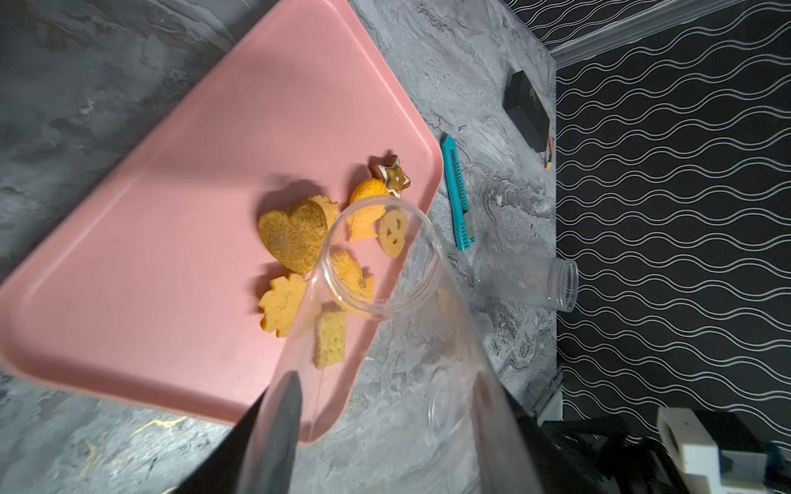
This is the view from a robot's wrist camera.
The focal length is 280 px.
the orange flower depth estimate = 0.206 m.
true width of the orange flower = 0.027 m.
estimated depth of the brown heart = 0.203 m.
the brown heart at (294, 241) distance from the iced brown star at (392, 175) = 0.117 m.
